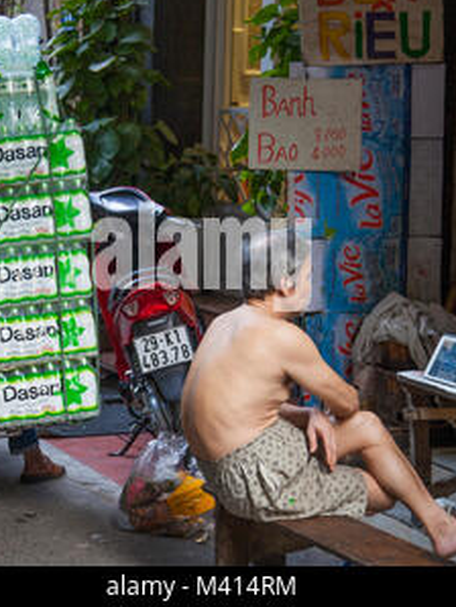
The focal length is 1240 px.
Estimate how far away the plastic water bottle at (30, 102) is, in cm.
612.1
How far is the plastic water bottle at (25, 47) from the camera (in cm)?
627.7
